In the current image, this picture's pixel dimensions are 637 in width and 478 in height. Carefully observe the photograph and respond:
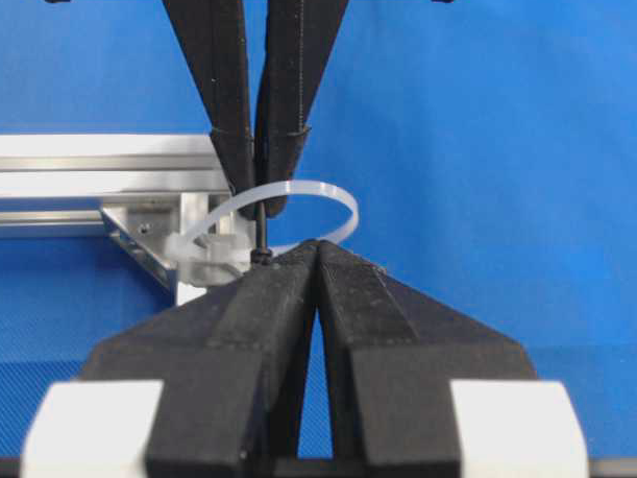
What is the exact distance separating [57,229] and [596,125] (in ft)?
0.862

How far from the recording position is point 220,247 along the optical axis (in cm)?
23.4

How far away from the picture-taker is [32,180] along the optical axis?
0.250m

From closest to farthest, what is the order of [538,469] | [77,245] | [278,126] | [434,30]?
[538,469] < [278,126] < [77,245] < [434,30]

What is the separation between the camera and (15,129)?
0.295 m

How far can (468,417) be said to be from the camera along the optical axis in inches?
2.53

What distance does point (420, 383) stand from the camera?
0.069m

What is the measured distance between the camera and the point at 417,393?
67 millimetres

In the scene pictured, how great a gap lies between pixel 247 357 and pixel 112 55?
11.46 inches

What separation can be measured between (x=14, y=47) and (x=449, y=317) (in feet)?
1.010

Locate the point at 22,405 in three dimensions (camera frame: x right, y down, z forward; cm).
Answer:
(-10.4, 5.8, 23.1)

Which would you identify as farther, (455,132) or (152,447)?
(455,132)

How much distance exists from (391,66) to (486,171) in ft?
0.257

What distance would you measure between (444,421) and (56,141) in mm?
236

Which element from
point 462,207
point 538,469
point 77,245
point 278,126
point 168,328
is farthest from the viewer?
point 462,207

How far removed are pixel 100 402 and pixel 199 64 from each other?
5.58 inches

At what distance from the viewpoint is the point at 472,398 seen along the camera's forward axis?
0.067 metres

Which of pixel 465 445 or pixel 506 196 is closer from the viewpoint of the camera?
pixel 465 445

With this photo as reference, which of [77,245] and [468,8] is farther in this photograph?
[468,8]

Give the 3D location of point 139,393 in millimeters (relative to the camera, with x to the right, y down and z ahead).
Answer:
(-18, 16, 67)

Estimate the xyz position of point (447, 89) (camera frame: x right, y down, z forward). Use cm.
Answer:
(6.6, -7.7, 34.0)

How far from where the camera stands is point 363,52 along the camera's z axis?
0.349 metres

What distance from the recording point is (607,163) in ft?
1.067
